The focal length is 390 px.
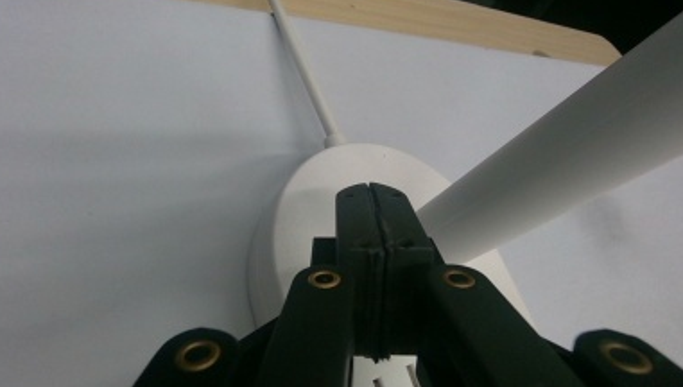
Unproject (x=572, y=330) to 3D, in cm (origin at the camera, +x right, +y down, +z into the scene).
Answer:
(12.3, 7.3, 20.9)

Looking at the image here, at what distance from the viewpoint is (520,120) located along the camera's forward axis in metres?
0.292

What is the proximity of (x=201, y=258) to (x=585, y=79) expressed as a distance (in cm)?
41.1

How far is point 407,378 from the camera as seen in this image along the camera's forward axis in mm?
115

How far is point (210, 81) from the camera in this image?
177 mm

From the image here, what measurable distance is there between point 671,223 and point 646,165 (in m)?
0.325

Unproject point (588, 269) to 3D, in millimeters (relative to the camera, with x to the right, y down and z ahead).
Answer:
(152, 47, 242)

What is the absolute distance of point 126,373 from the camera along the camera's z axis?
0.368 feet

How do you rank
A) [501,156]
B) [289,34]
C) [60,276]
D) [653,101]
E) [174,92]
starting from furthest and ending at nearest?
[289,34]
[174,92]
[60,276]
[501,156]
[653,101]

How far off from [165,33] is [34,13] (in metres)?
0.049

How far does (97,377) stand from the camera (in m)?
0.109

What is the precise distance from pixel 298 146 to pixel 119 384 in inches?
4.53

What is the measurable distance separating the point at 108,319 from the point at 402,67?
0.215m

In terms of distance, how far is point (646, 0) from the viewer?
3.584 feet

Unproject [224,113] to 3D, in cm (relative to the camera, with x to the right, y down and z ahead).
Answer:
(-5.2, -3.6, 17.3)

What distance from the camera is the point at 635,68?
0.235ft

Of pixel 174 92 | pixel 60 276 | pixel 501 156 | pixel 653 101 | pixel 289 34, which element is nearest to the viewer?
pixel 653 101

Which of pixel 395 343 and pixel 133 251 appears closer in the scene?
pixel 395 343

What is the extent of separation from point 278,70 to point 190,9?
0.174 ft

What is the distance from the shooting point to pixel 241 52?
0.640 feet

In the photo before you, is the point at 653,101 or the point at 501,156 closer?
the point at 653,101

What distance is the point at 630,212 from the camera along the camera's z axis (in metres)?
0.301

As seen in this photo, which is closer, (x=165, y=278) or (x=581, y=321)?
(x=165, y=278)
